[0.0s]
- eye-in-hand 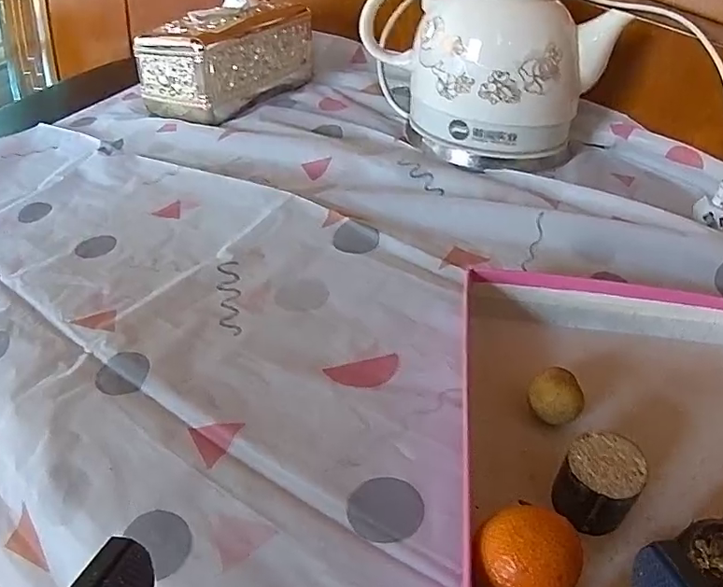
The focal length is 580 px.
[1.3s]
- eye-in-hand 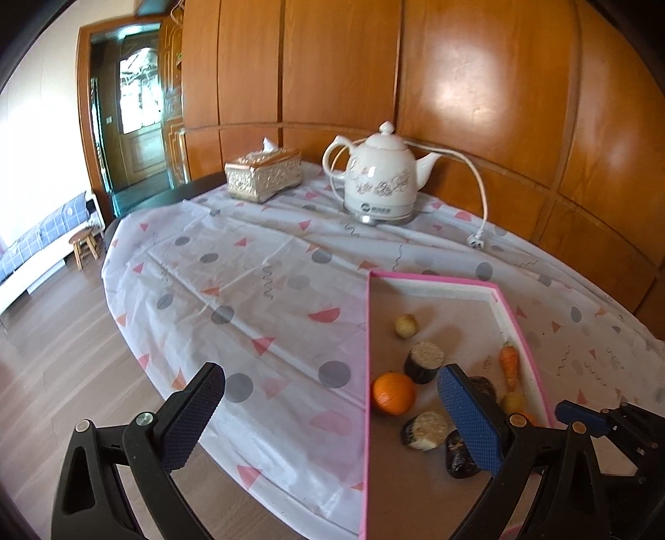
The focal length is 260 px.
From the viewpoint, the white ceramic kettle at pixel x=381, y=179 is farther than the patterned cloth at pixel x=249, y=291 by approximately 0.099 m.
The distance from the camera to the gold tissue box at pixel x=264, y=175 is 0.527 m.
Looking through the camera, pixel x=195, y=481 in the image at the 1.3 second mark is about 0.166 m away.
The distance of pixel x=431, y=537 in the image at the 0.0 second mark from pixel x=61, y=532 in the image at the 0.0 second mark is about 0.160 m.
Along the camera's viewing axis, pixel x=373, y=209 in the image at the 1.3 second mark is 0.465 m out.
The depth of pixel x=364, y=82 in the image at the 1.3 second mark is 0.463 m.
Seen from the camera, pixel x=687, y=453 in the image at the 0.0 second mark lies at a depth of 0.235 m.
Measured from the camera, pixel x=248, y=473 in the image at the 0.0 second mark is 0.229 m away.
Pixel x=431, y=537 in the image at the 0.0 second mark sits 0.206 m from the camera.
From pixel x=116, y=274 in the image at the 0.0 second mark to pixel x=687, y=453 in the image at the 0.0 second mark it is 0.346 m.
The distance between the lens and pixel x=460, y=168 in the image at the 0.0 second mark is 0.463 m.
